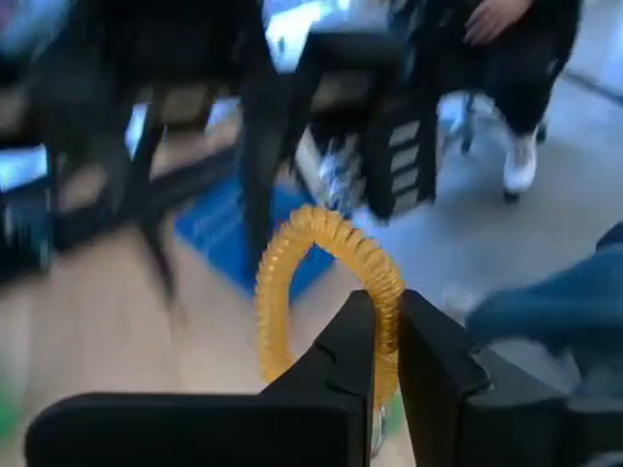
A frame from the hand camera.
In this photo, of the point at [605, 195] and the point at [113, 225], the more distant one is the point at [605, 195].
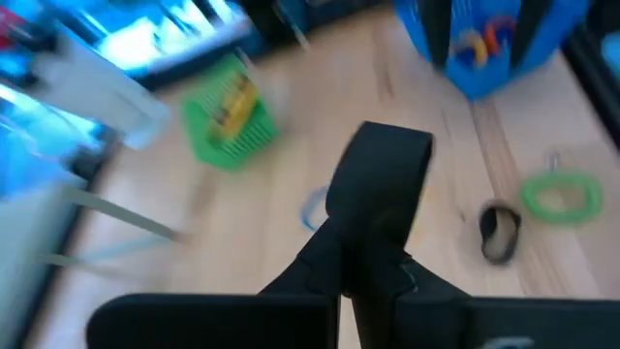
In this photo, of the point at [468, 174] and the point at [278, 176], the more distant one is the point at [278, 176].
